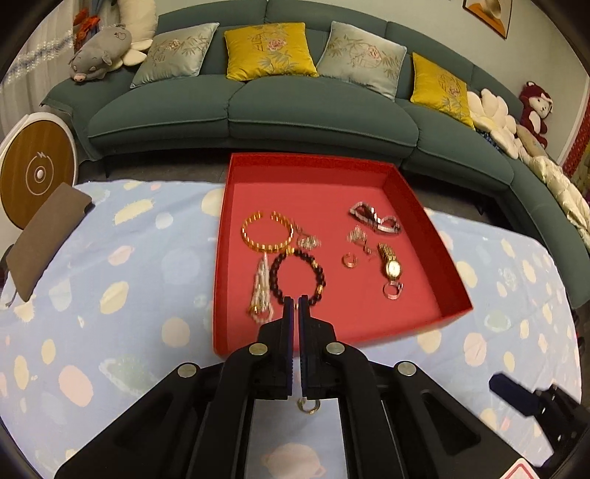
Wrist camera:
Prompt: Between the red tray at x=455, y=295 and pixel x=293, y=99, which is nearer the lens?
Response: the red tray at x=455, y=295

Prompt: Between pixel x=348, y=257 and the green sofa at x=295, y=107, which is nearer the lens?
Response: pixel x=348, y=257

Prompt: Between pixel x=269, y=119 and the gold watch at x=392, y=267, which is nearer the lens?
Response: the gold watch at x=392, y=267

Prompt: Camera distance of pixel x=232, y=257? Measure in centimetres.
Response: ~23.6 centimetres

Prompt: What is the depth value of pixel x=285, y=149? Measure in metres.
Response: ~0.793 metres

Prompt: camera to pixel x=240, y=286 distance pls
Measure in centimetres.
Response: ~21.7 centimetres

